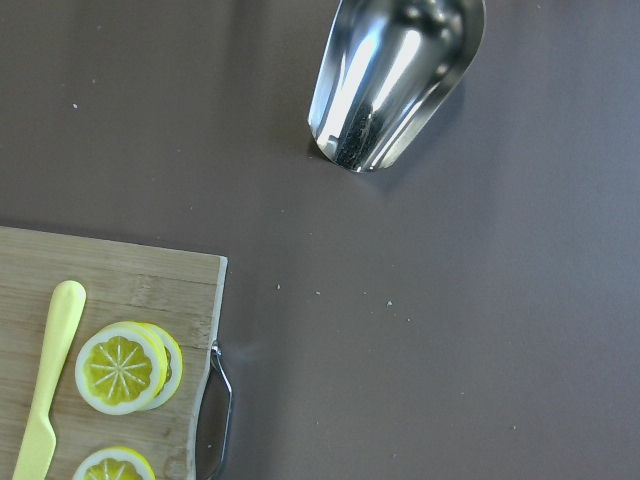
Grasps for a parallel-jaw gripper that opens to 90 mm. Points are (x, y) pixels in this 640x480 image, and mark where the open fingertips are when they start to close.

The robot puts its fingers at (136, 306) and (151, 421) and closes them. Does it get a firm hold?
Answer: Yes

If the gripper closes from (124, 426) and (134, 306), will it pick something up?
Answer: Yes

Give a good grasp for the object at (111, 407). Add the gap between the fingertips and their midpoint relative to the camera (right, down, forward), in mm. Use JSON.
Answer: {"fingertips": [[106, 310], [153, 425]], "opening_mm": 85, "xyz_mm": [-131, 88, 316]}

